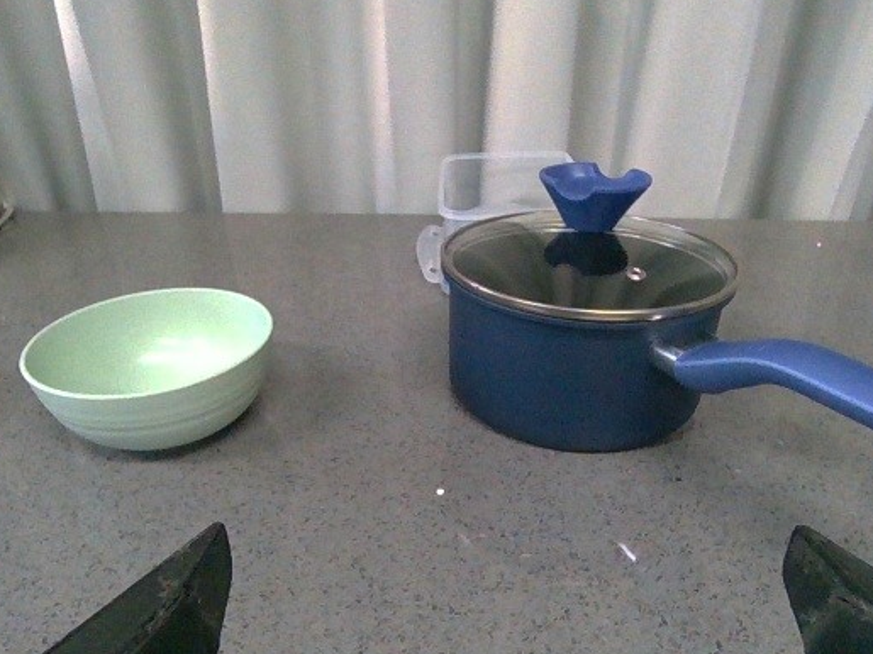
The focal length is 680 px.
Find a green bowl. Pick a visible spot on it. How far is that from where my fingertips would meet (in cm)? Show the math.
Where the fingertips would meet: pixel (491, 542), depth ≈ 10.0 cm
Green bowl: pixel (150, 365), depth ≈ 43.6 cm
Ahead = object depth - fingertip depth = 43.6 - 10.0 = 33.6 cm
Right of the fingertips ≈ -19.4 cm
Down from the fingertips ≈ -3.9 cm
Straight-line distance = √(ahead² + right² + down²) = √(33.6² + (-19.4)² + (-3.9)²) = 39.0 cm
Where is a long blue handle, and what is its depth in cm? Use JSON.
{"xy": [833, 395], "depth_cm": 26.3}
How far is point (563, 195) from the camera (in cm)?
37.3
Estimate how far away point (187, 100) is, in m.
0.76
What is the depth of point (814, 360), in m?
0.28
